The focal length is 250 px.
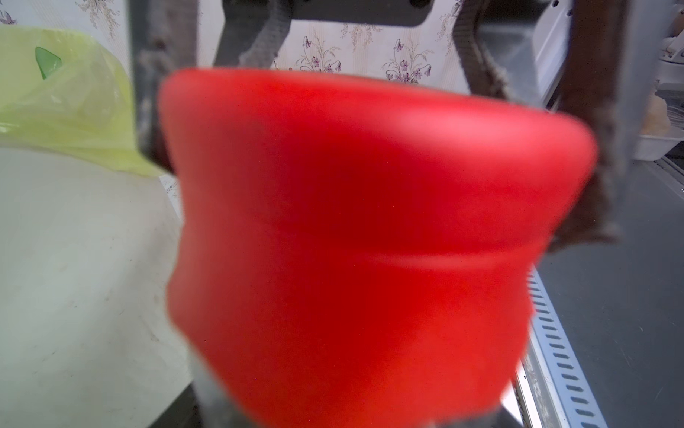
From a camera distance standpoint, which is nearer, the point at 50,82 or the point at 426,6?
the point at 426,6

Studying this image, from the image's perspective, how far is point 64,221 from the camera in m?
0.126

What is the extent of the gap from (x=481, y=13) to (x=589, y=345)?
1.448 ft

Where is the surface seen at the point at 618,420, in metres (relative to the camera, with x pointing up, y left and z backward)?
(-0.215, -0.308, -0.290)

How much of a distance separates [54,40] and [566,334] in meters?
0.626

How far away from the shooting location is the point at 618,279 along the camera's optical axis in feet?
1.342

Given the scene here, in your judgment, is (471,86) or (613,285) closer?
(471,86)

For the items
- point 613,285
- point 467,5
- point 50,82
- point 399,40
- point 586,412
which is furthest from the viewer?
point 399,40

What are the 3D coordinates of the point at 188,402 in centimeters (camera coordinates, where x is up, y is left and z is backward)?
(-4.8, 4.2, -6.9)

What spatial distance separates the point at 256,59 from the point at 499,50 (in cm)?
8.3

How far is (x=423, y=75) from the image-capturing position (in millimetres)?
648

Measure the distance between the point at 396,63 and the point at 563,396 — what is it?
2.180 feet

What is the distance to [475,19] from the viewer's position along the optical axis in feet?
0.284

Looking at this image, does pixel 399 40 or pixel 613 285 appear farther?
pixel 399 40

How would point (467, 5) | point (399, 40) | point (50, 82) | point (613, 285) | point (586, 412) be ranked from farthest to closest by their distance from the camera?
1. point (399, 40)
2. point (613, 285)
3. point (586, 412)
4. point (50, 82)
5. point (467, 5)

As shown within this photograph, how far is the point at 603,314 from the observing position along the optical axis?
37.1 cm

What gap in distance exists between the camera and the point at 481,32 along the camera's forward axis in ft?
0.283

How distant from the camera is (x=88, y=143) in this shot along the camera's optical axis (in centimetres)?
12.7

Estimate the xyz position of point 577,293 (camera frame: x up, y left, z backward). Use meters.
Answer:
(-0.113, -0.357, -0.390)

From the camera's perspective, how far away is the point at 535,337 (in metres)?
0.344

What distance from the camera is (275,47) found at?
0.298ft

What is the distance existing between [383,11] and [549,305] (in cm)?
44.7
